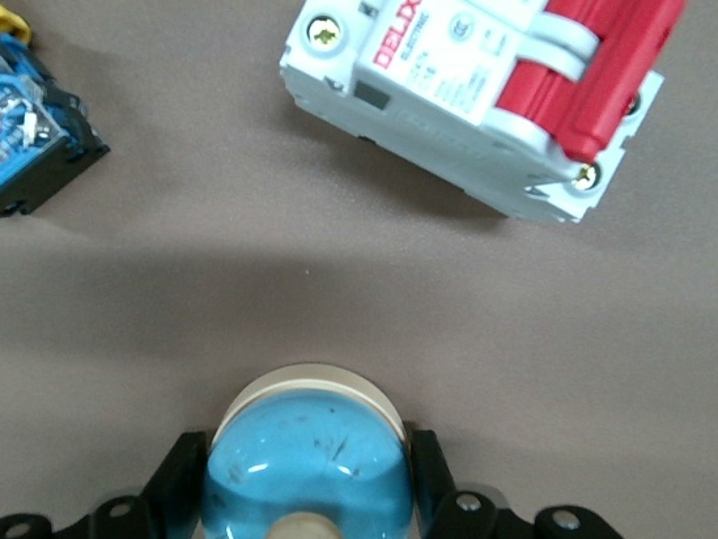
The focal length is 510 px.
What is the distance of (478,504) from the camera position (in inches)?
4.42

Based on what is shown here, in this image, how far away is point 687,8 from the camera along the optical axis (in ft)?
0.499

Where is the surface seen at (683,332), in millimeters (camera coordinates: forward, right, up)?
(163, 103, -20)

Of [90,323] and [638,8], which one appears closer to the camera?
[638,8]

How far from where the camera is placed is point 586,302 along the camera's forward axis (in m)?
0.159

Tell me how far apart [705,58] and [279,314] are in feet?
0.489

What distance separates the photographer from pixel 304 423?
127 millimetres

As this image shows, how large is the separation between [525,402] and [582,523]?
59 millimetres

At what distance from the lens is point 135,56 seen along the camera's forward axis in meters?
0.141

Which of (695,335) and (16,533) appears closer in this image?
(16,533)

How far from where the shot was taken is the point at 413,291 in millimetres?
154

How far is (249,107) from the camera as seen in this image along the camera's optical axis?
0.145 m

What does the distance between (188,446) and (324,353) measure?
1.85 inches

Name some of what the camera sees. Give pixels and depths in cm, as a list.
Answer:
- blue bell (307, 482): 12.1 cm
- circuit breaker (484, 76): 8.5 cm

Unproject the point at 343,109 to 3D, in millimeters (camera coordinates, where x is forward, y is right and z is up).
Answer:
(121, -4, 38)

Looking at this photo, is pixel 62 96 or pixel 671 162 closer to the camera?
pixel 62 96

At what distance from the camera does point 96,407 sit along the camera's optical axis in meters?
0.151

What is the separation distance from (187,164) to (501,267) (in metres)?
0.099
